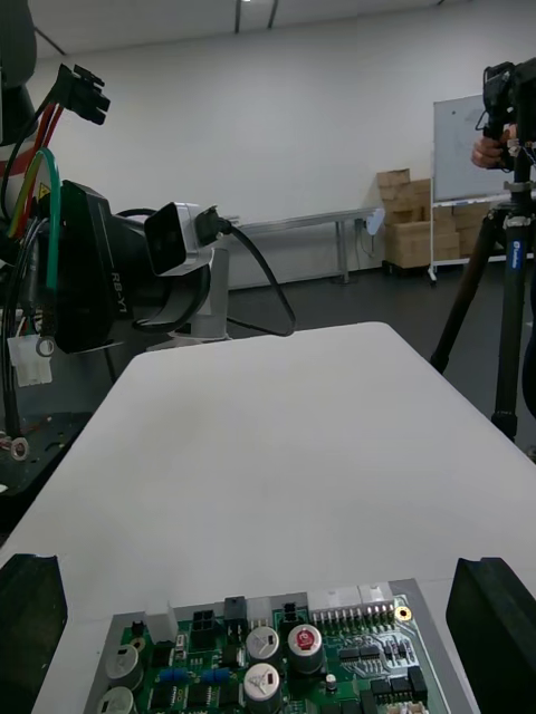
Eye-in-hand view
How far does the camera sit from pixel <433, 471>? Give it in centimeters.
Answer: 59.1
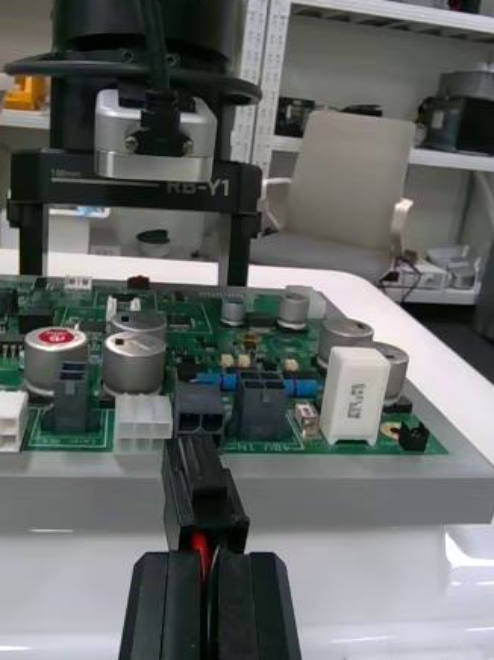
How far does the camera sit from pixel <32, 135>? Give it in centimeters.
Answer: 241.2
